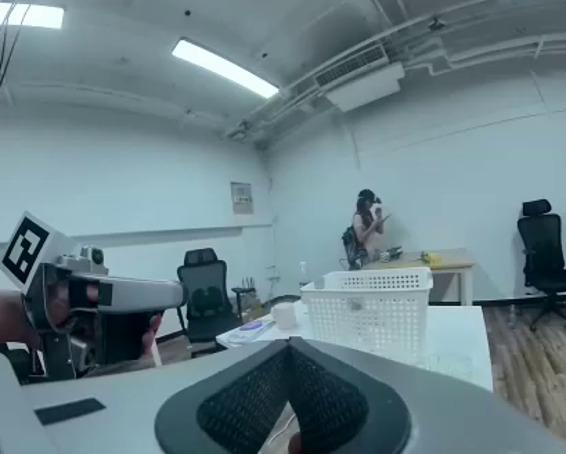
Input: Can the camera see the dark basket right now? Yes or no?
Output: no
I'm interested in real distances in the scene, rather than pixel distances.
Input: Estimate the distance that separates point (447, 111) and point (112, 197).
Output: Roughly 13.8 ft in a straight line.
Input: Give the pixel coordinates of the basket. Don't guess: give absent if it isn't shown.
Output: (377, 305)
